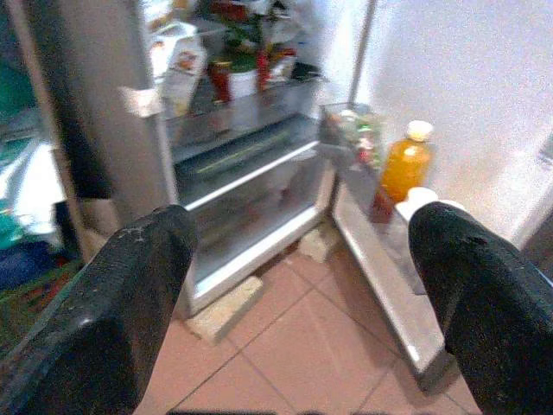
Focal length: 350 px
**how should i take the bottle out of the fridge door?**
grip its body and lift it straight up

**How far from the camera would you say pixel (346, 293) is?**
39.4 inches

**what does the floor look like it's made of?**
square tiles

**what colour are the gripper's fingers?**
the gripper's fingers are black.

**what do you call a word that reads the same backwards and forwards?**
it's called a palindrome.

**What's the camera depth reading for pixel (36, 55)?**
20.7 inches

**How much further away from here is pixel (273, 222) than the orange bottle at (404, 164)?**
16.5 inches

